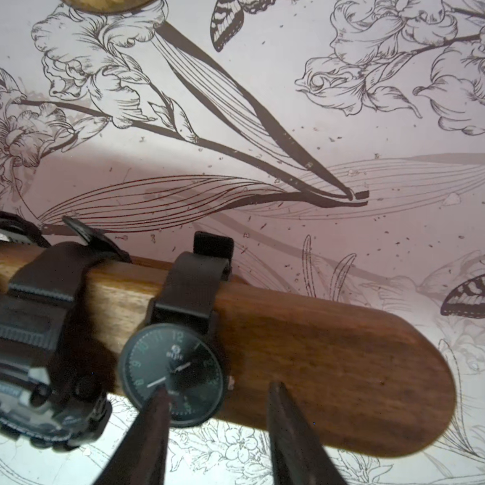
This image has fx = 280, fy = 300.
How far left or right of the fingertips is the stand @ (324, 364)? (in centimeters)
right 4cm
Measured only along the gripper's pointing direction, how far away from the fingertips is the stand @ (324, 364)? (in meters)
0.01m
